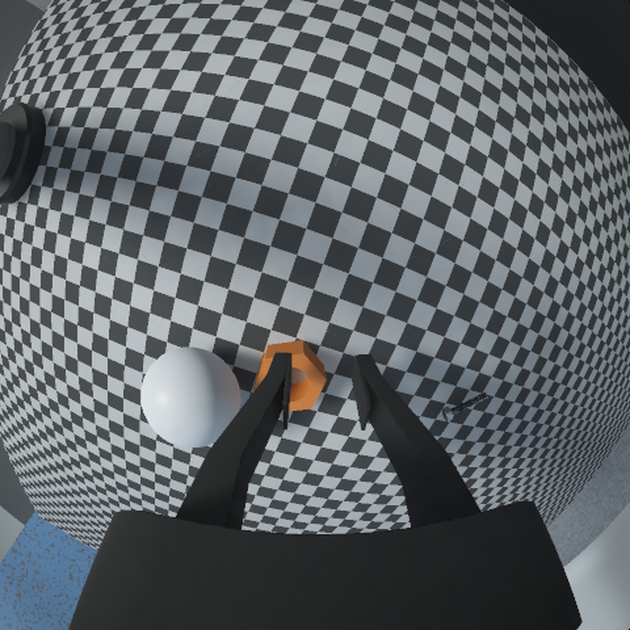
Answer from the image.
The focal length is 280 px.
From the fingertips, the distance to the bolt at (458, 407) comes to 131 millimeters.
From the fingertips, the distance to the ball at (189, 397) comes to 68 millimeters.
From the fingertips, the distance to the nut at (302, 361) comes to 21 millimeters.
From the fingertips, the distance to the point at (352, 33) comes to 212 millimeters.
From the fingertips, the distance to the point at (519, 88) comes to 258 millimeters.
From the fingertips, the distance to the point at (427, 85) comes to 189 millimeters.
